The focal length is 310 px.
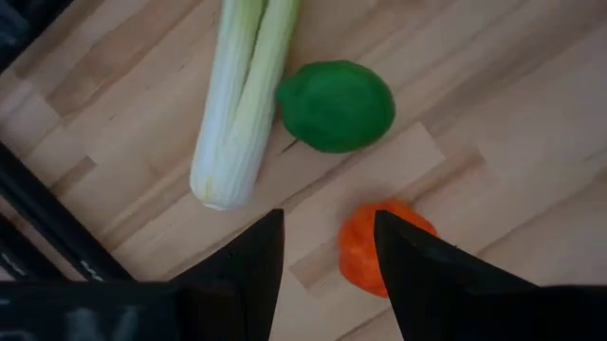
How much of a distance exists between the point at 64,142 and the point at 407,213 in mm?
304

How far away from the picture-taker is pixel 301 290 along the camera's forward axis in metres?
0.30

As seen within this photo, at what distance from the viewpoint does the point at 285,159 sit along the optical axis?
27.1 centimetres

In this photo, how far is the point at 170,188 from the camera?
280 mm

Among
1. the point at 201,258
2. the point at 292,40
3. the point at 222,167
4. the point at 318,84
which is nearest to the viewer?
the point at 318,84

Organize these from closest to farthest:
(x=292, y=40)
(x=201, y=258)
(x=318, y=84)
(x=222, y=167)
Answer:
(x=318, y=84) → (x=222, y=167) → (x=292, y=40) → (x=201, y=258)

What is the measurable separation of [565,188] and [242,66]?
29.3cm

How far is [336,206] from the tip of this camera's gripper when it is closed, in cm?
17.0

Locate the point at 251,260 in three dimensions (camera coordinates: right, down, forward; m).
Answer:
(-0.012, 0.019, 0.068)

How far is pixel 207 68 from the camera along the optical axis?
25.6 centimetres

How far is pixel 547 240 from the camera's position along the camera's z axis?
27.9cm

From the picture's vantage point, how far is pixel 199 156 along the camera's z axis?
9.11 inches

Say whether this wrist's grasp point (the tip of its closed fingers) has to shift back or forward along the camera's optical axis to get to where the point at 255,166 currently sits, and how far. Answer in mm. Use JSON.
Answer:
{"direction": "forward", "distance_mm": 128}

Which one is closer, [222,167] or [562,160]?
[222,167]

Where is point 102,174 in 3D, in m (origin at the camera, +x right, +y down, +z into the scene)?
(-0.186, 0.001, 0.279)

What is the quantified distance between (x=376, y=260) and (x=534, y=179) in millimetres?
166

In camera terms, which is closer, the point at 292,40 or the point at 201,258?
the point at 292,40

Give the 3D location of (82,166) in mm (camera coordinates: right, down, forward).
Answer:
(-204, -7, 278)

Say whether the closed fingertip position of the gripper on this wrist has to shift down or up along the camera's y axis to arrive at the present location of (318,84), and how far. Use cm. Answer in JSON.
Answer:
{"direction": "up", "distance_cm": 7.8}

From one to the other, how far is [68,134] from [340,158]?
0.799ft

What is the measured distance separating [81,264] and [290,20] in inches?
11.11

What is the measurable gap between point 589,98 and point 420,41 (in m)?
0.15

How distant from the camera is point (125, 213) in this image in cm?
28.7

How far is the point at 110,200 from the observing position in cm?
28.4

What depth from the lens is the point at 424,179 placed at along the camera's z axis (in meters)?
0.27

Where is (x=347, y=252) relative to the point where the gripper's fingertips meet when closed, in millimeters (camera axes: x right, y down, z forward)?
(22, 42, 128)
